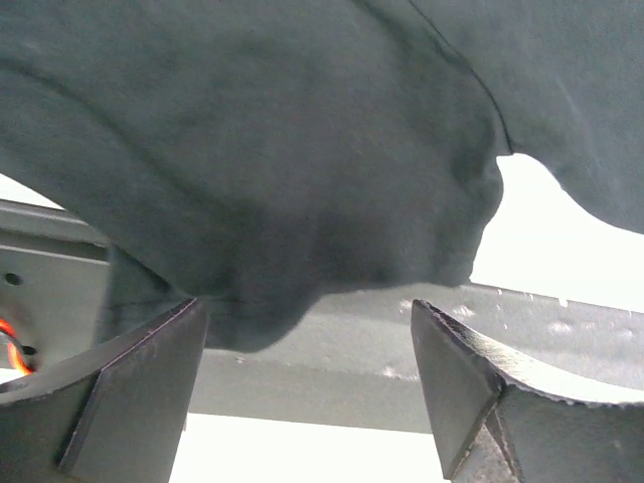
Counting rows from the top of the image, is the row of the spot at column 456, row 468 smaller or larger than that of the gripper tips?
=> Larger.
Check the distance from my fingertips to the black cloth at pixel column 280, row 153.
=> Approximately 5.8 cm.
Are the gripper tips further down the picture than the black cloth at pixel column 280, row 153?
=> Yes.
